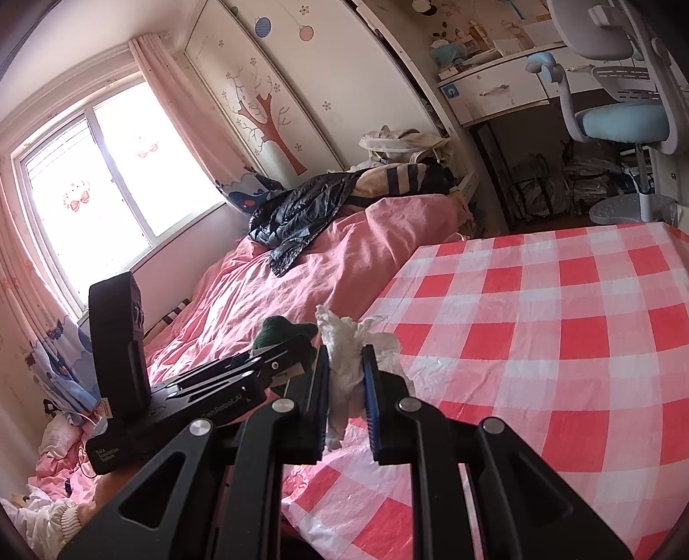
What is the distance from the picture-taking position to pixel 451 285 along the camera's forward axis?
380 mm

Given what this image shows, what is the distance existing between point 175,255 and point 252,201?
1.820 ft

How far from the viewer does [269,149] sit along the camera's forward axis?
1.54 meters

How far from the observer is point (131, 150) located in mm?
1220

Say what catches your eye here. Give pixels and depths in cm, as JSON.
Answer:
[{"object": "green toy", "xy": [279, 332], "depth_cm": 19.8}, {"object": "crumpled white tissue", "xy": [344, 358], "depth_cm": 11.8}]

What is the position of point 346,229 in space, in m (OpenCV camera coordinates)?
(0.006, -0.131, 0.688)

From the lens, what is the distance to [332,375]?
0.369ft

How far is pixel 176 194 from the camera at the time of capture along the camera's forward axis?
1437 millimetres

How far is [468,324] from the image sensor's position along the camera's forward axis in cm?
29.8

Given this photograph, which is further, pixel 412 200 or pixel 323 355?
pixel 412 200

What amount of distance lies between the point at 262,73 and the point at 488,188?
4.414ft

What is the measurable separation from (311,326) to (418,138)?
3.074 ft

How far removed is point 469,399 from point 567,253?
24.7 centimetres

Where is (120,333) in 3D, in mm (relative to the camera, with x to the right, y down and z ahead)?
(-113, 26, 99)

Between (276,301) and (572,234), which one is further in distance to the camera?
(276,301)

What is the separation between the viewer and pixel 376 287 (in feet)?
1.59

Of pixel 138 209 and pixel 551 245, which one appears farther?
pixel 138 209

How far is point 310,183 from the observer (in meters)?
1.08
